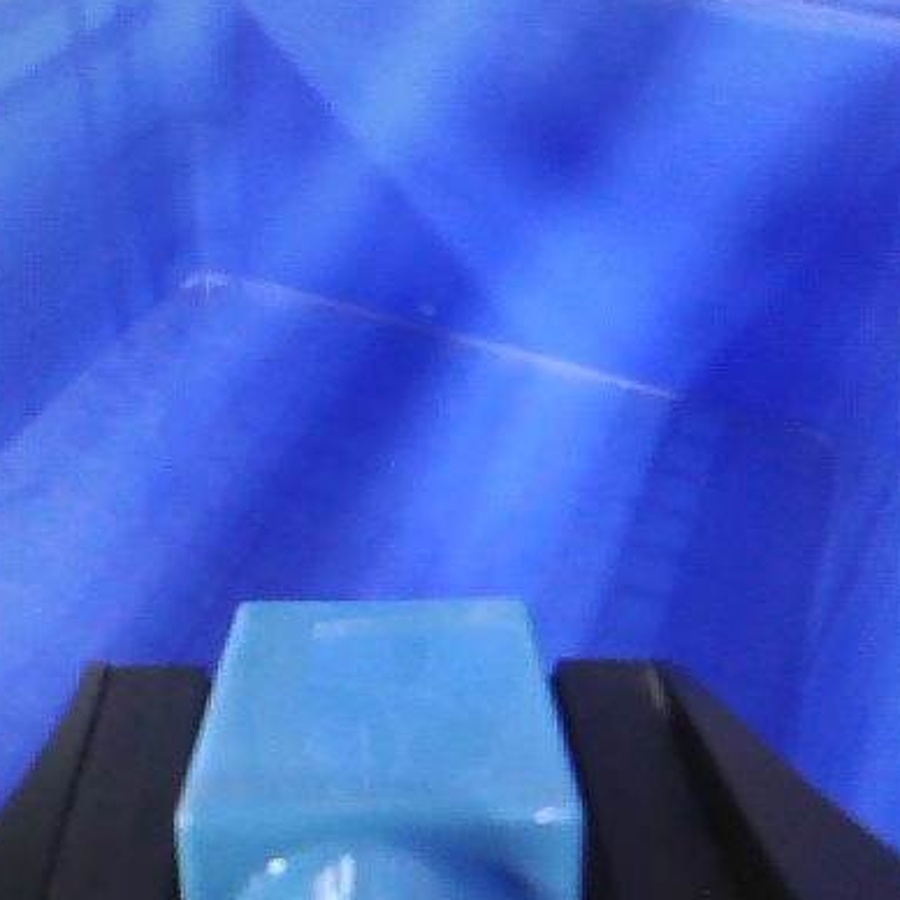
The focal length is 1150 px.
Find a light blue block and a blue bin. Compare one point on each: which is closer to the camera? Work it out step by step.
Light blue block: pixel (383, 808), depth ≈ 8.5 cm
Blue bin: pixel (93, 311), depth ≈ 46.3 cm
Comparison: 8.5 < 46.3
Closer: light blue block
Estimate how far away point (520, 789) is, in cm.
8.6
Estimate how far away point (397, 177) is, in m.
0.47
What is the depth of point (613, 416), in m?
0.46
